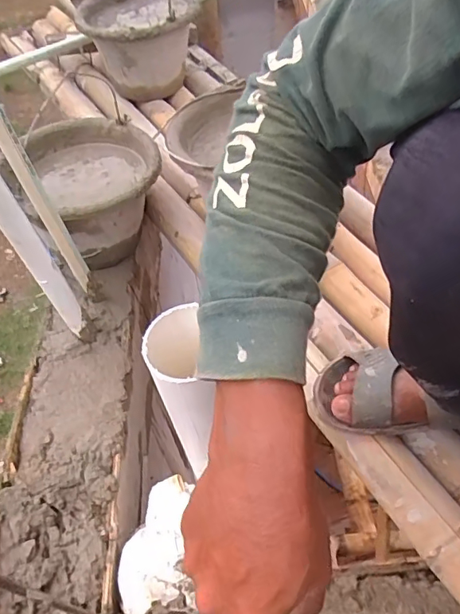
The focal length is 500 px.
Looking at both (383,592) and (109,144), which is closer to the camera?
(383,592)

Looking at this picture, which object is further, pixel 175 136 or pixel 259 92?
pixel 175 136

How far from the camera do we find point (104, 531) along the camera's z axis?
582mm

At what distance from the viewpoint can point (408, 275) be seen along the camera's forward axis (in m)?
0.252

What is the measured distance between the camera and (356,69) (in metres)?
0.242

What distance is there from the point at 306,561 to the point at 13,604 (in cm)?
45.9

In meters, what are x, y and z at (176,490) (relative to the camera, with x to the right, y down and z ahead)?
(-0.063, 0.214, 0.582)

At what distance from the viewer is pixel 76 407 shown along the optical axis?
2.214ft

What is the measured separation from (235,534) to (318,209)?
182mm

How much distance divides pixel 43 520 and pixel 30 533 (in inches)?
0.74

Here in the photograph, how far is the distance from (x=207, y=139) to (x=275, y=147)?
48.4 centimetres

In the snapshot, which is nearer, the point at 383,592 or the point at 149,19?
the point at 383,592

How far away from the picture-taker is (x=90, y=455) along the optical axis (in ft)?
2.083

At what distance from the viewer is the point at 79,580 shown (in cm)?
55.8

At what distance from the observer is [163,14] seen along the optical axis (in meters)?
1.066

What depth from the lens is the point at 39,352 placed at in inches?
28.87

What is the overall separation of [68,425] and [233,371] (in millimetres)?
471

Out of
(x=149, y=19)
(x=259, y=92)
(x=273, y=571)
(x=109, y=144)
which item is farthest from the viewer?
(x=149, y=19)

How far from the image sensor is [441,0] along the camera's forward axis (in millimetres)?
198

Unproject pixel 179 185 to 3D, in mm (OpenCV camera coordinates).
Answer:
(-89, -213, 869)

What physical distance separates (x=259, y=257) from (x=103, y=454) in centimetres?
46.0

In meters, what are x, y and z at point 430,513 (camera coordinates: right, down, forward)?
(0.200, 0.205, 0.502)

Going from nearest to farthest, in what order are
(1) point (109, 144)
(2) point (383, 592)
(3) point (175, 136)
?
(2) point (383, 592), (3) point (175, 136), (1) point (109, 144)
